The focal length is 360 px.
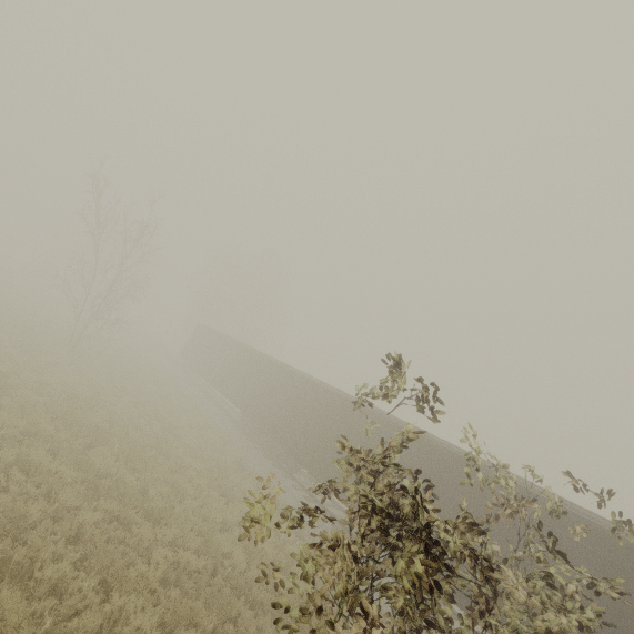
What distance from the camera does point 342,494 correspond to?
14.4 metres

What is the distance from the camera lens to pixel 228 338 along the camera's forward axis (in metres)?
28.8

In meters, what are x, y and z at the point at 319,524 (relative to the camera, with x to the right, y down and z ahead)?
(0.07, 8.30, 14.53)

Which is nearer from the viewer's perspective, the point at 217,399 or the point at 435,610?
the point at 435,610

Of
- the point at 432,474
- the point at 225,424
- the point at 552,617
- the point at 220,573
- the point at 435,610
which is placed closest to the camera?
the point at 552,617

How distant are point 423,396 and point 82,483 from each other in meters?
10.2

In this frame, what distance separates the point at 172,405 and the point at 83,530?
47.7ft

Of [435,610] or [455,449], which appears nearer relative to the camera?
[435,610]

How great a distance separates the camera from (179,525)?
9147 mm

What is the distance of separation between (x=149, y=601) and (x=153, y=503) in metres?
3.02

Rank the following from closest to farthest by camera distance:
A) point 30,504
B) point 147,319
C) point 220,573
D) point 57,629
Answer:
point 57,629 < point 30,504 < point 220,573 < point 147,319

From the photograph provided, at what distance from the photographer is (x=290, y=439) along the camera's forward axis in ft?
59.2

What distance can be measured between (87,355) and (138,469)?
14.0 metres

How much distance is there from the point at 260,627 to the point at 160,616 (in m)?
2.67

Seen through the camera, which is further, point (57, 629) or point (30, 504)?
point (30, 504)

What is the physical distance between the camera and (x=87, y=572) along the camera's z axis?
702 centimetres
